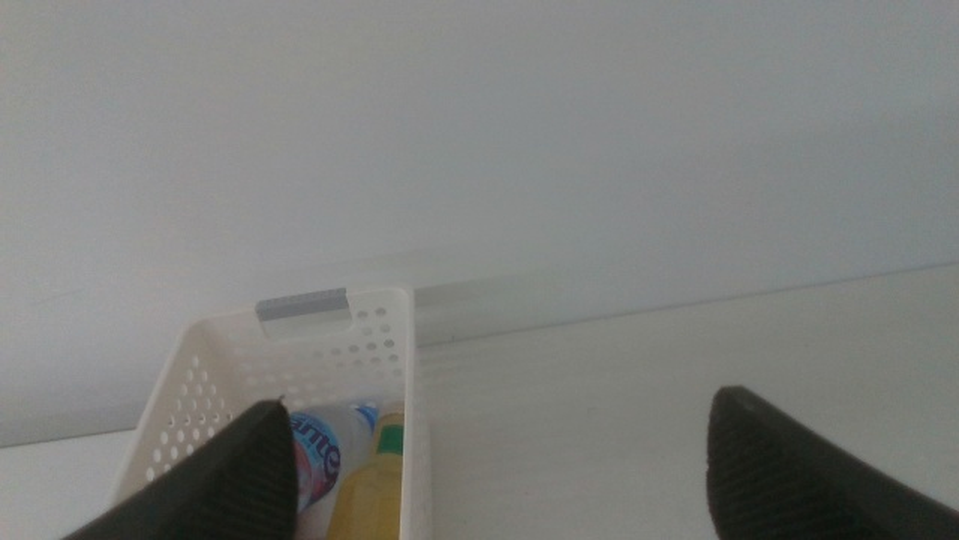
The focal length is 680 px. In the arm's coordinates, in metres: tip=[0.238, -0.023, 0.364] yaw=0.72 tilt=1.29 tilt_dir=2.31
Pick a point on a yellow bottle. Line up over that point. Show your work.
Yellow bottle: pixel (375, 488)
Spot straight below the gripper: below the image
Offset right in the image: about -0.113 m
Offset up in the image: about 0.236 m
Image right, in the arm's axes = (cos(yaw), sin(yaw)) = (cos(0.72), sin(0.72)) = (0.752, 0.659)
Image up, in the arm's axes = (-sin(yaw), cos(yaw)) = (-0.659, 0.752)
Move = offset right * image right + offset up * image up = -0.113 * (0.752, 0.659) + 0.236 * (-0.659, 0.752) = (-0.240, 0.103) m
Target = tip + move = (0.238, -0.023) + (-0.240, 0.103) = (-0.002, 0.080) m
Length of the move = sqrt((-0.240)^2 + 0.103^2) = 0.261 m
Lined up before the move (within 0.02 m)? 0.261 >= 0.02, so no
